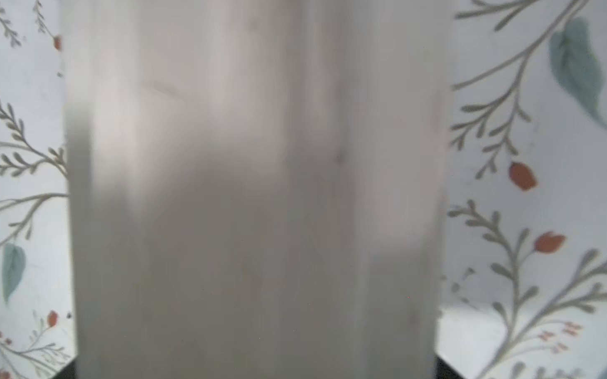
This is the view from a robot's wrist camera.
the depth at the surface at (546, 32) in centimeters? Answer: 10.2cm.
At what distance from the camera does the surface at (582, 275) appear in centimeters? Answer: 10.9cm.
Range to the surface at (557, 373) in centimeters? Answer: 11.3cm.
